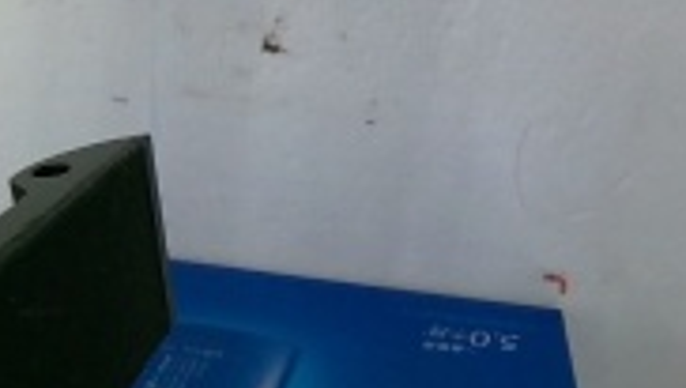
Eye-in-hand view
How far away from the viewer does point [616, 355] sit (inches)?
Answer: 12
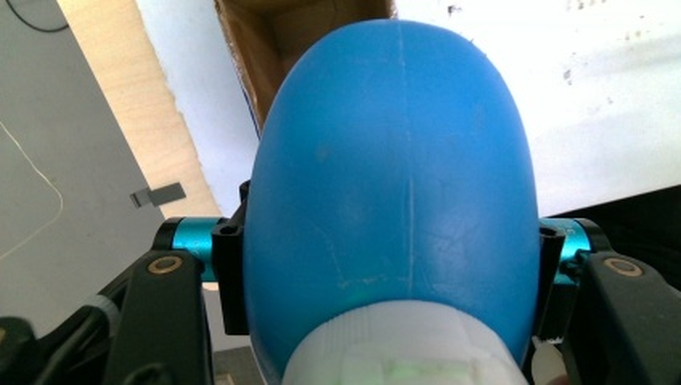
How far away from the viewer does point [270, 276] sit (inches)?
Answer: 3
